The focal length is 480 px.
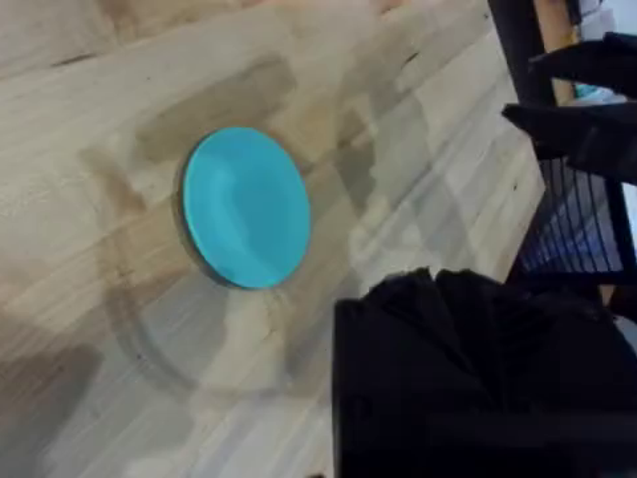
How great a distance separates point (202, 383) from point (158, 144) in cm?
15.2

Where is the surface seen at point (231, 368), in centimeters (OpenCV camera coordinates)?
(-5.8, 8.6, 32.1)

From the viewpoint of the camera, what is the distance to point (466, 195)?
64.1 cm

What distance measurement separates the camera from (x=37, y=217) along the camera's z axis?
24.5 centimetres

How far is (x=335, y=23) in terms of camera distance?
1.534 ft

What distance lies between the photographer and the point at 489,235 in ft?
2.22

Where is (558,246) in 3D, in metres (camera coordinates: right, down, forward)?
(0.706, 0.022, 1.419)

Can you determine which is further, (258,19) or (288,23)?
(288,23)

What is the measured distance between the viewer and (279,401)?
34.7cm

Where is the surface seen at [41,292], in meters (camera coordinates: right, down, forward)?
(-0.138, 0.027, 0.242)

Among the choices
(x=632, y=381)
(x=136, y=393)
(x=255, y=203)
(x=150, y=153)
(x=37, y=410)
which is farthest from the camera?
(x=255, y=203)

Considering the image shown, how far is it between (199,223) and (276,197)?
0.07 meters

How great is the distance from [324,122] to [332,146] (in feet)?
0.07

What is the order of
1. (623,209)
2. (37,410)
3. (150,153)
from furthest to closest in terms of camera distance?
(623,209), (150,153), (37,410)

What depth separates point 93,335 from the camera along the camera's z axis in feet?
0.84

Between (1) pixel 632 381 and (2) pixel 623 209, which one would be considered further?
(2) pixel 623 209

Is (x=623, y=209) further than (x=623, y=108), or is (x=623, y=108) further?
(x=623, y=209)

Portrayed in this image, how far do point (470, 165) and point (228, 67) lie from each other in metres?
0.41

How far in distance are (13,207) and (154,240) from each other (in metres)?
0.08

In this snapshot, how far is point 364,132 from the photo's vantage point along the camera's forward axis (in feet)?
1.57

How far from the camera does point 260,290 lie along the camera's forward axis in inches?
13.76

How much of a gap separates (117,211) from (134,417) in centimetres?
11.5

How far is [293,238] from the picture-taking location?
373 mm
